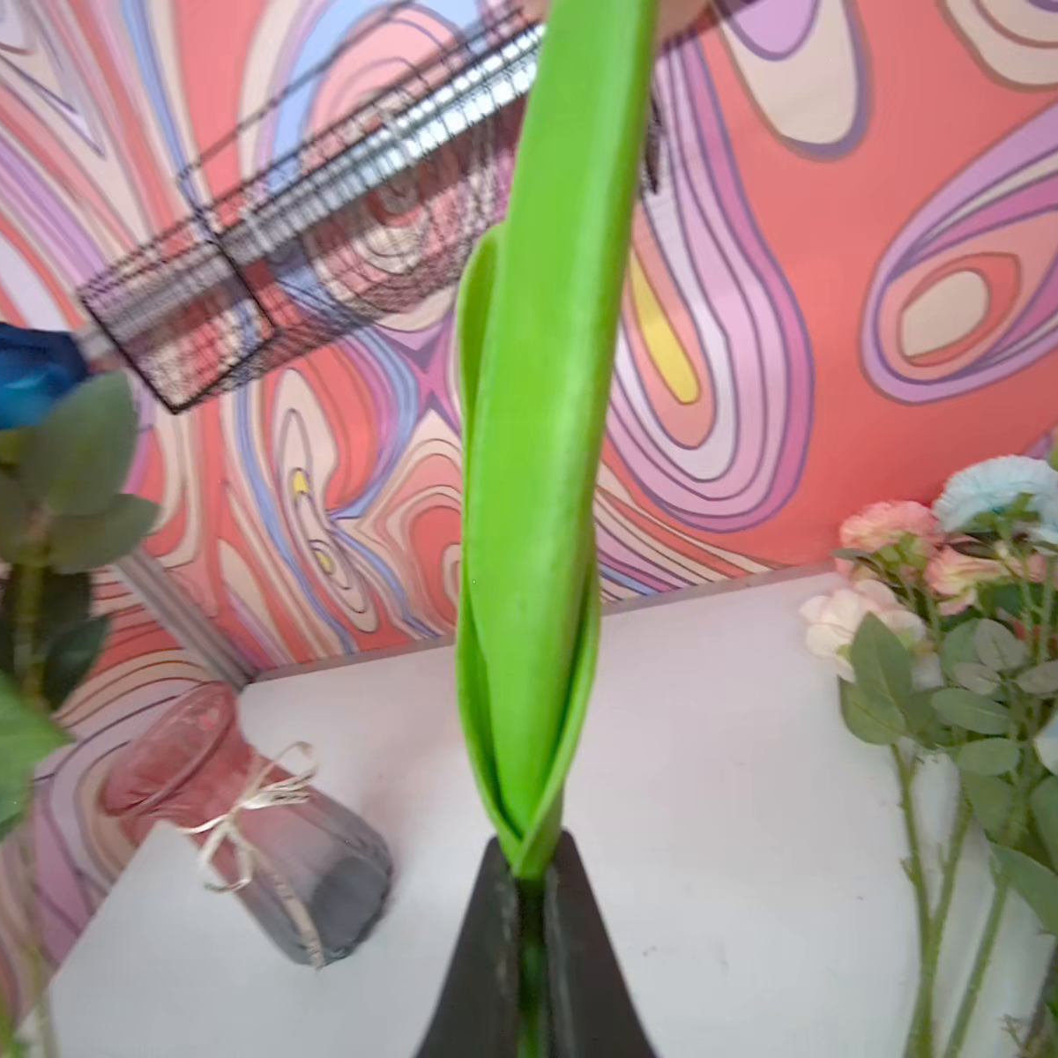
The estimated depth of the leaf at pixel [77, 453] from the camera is 9 in.
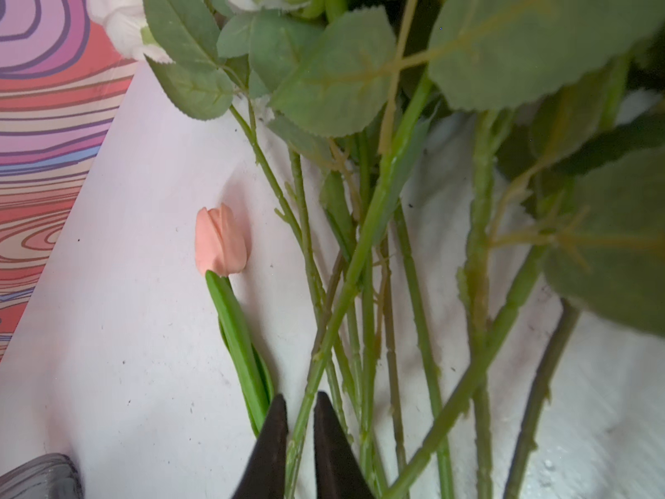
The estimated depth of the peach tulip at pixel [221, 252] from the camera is 7 in.
